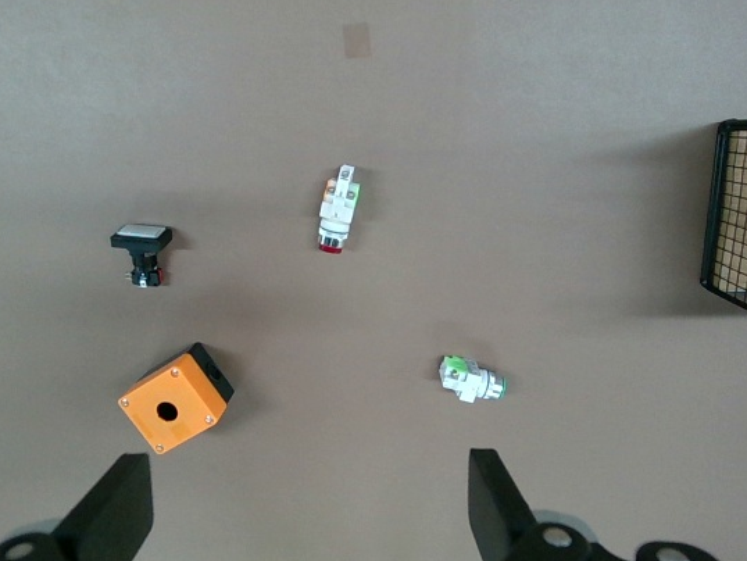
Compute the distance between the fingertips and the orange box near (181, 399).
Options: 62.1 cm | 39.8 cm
39.8 cm

